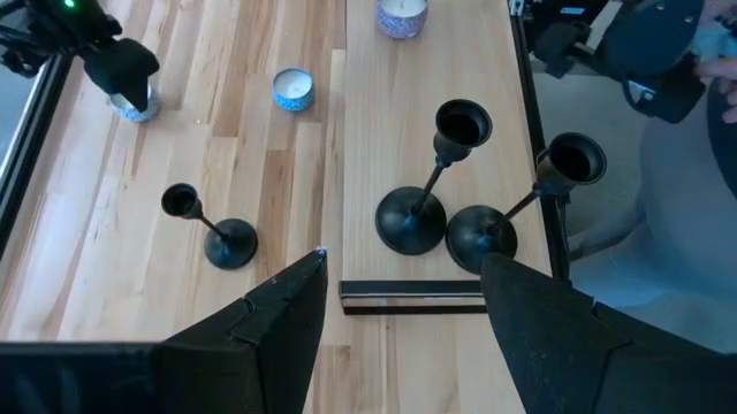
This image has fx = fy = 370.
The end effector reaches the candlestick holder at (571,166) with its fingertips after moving eleven centimetres to the right, one centimetre up and twelve centimetres forward.
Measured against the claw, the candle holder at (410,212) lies right.
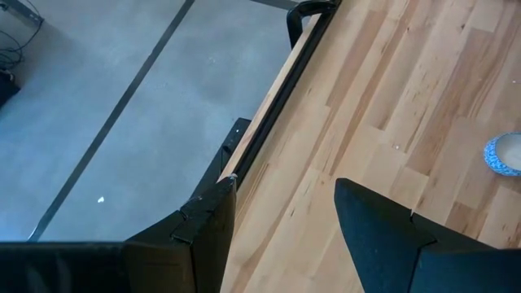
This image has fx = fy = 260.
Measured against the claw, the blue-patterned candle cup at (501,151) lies right.
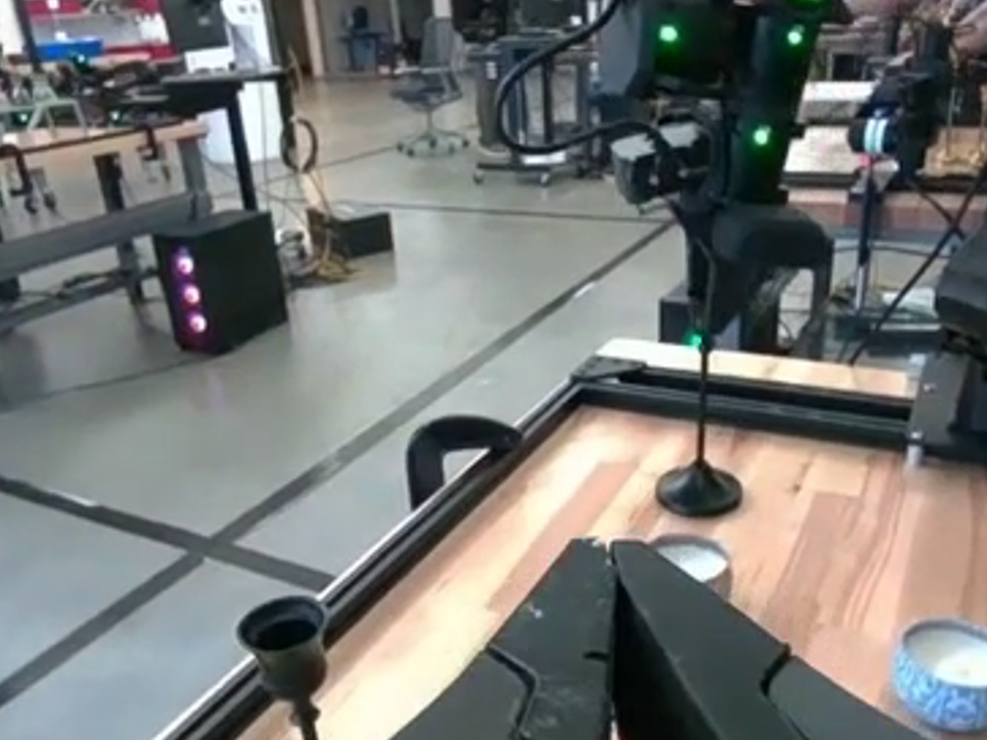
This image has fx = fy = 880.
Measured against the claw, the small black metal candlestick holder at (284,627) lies left.
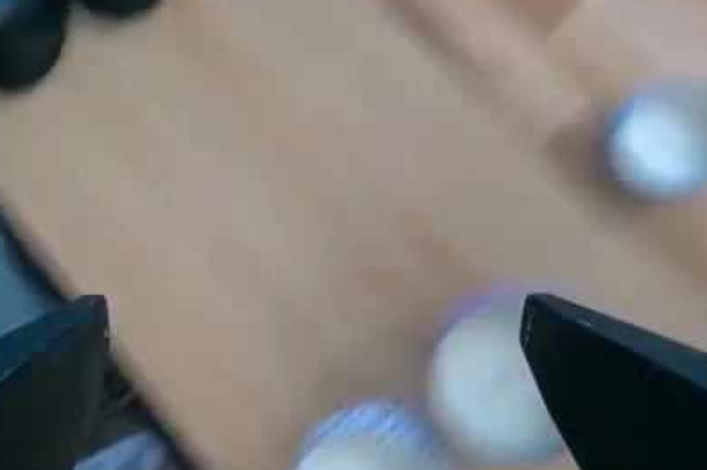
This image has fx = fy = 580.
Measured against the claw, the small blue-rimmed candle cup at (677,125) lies right.
